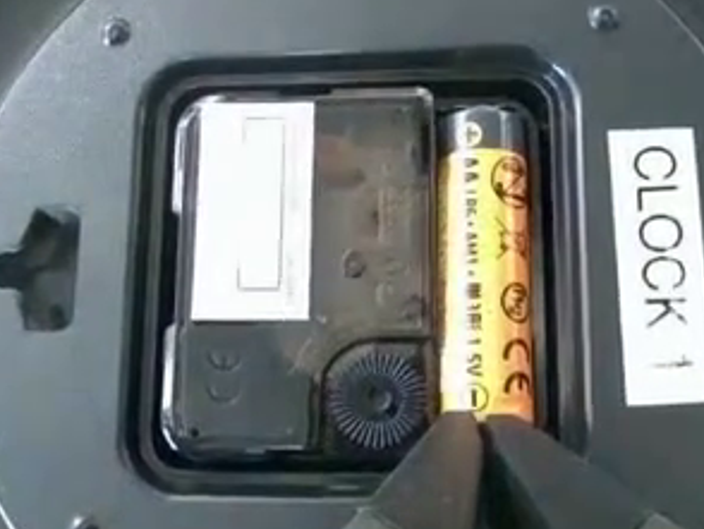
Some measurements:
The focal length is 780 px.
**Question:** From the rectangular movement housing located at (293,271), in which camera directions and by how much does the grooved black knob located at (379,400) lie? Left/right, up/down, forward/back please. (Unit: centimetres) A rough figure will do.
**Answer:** right by 1, down by 2 and back by 0

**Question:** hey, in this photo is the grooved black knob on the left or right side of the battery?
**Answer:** left

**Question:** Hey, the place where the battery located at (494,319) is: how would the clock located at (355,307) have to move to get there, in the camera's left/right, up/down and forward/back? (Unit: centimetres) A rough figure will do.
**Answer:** right by 2, down by 0 and back by 0

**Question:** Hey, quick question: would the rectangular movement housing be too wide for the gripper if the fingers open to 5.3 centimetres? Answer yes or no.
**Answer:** No.

